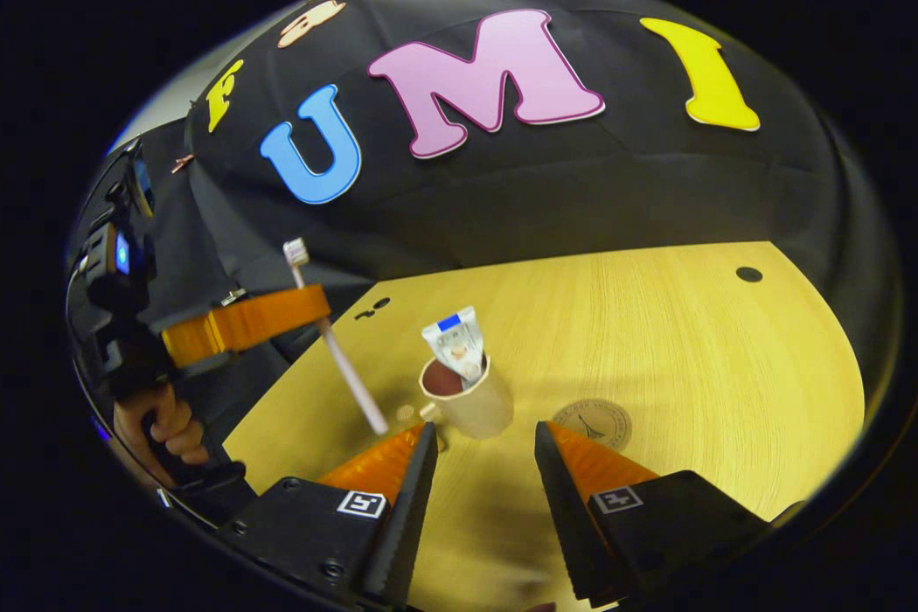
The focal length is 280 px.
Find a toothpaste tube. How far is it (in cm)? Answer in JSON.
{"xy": [453, 335], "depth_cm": 23.9}
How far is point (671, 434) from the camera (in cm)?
20.9
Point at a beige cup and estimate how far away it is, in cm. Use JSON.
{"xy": [476, 409], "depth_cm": 26.4}
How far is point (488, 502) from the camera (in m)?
0.223
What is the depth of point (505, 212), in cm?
54.3
